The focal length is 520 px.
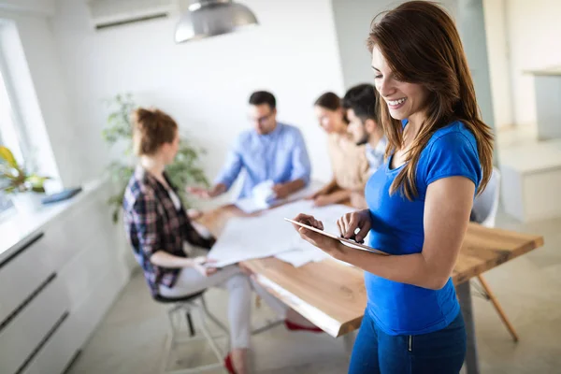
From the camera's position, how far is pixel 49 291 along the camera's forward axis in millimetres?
2906

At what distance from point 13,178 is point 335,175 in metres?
1.92

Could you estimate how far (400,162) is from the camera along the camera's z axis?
3.97 ft

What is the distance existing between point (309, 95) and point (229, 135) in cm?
77

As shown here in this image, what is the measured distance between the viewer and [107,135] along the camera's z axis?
13.9 ft

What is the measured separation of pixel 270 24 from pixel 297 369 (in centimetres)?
283

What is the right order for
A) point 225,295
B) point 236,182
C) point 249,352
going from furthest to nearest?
point 236,182 → point 225,295 → point 249,352

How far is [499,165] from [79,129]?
3363 millimetres

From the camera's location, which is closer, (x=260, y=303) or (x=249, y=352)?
(x=249, y=352)

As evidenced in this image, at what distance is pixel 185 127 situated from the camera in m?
4.41

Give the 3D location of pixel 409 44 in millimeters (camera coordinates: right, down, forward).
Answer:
(260, -288, 1051)

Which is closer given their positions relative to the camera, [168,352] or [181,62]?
[168,352]

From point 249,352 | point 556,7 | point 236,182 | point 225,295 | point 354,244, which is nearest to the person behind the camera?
point 354,244

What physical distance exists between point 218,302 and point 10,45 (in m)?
2.30

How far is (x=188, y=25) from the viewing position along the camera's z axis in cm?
226

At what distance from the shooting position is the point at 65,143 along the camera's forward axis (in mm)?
4113

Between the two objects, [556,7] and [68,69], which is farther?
[68,69]

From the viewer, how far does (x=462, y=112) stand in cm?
112

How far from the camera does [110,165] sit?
4328 millimetres

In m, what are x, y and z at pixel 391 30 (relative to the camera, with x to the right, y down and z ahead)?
(0.23, -0.32, 1.07)

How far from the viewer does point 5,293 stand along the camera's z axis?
8.02 ft

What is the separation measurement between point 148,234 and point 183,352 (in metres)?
0.98

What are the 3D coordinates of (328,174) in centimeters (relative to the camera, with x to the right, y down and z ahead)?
(43, -11, 465)
